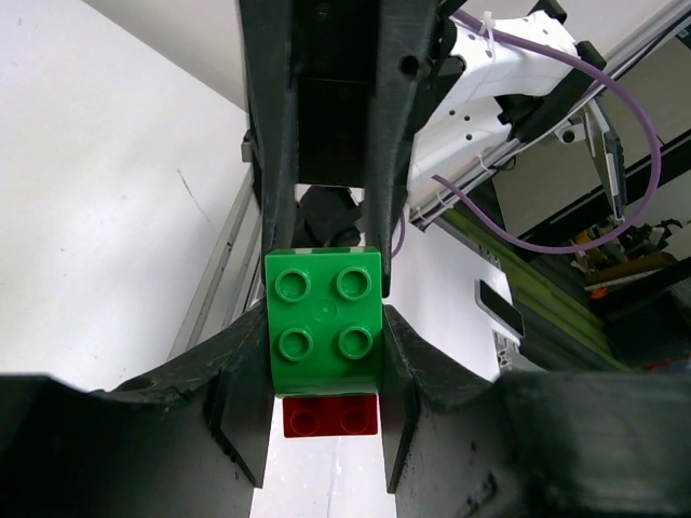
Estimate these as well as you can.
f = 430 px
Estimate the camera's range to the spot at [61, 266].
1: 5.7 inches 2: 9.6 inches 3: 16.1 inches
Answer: 3
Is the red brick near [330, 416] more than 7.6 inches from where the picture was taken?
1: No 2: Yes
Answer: 1
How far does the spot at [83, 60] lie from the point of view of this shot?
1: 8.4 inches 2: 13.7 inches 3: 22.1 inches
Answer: 3
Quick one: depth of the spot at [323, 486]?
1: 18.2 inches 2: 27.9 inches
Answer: 1
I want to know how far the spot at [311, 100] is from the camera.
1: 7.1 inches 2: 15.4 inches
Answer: 1
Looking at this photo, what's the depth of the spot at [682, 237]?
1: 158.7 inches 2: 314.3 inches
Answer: 1
